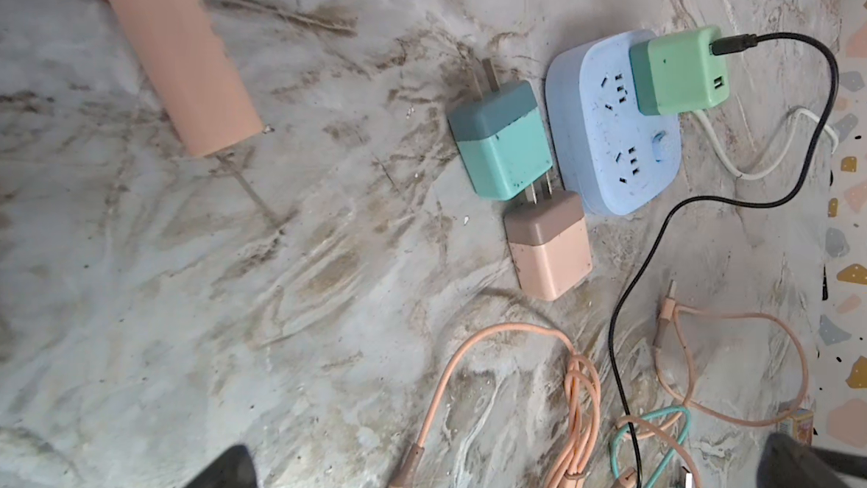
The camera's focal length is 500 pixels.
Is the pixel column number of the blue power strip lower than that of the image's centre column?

No.

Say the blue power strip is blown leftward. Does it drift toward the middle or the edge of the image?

The middle.

